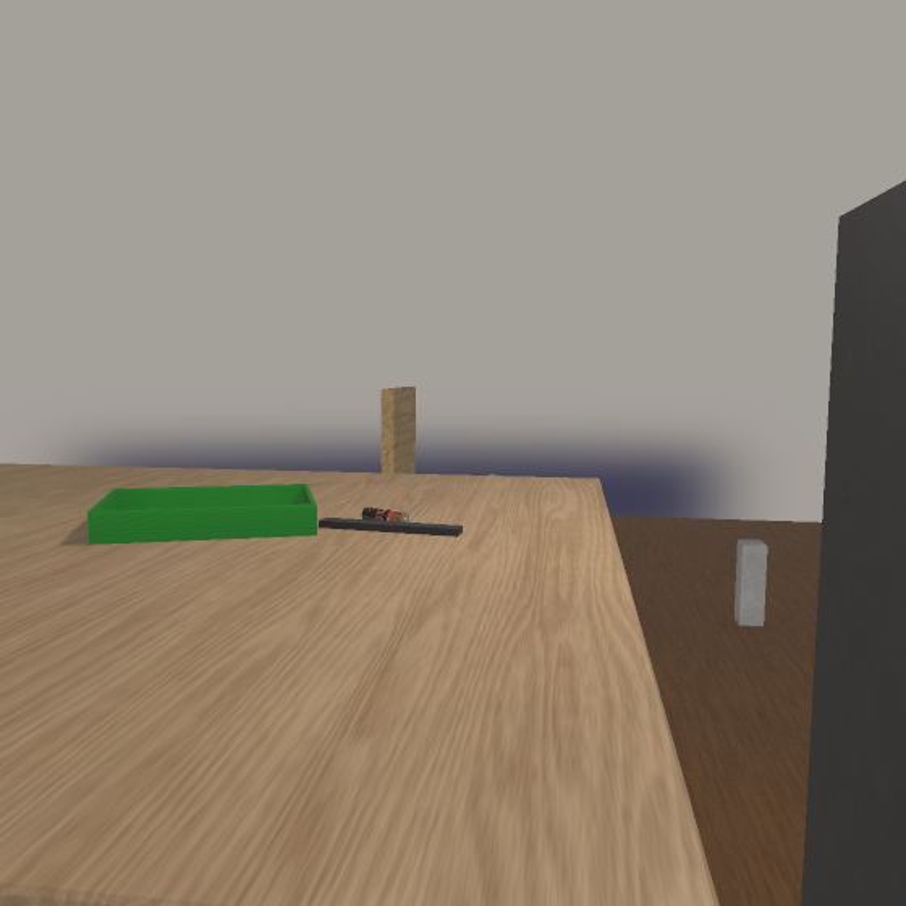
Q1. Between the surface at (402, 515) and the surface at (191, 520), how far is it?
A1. 7.5 inches

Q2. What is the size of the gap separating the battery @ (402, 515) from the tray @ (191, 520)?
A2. 1.9 inches

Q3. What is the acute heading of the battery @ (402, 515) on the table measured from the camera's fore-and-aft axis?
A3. 54°

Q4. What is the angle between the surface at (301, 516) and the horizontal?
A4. 90°

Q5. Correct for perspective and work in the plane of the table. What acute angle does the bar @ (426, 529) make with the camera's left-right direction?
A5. 16°

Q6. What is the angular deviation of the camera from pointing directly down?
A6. 84°

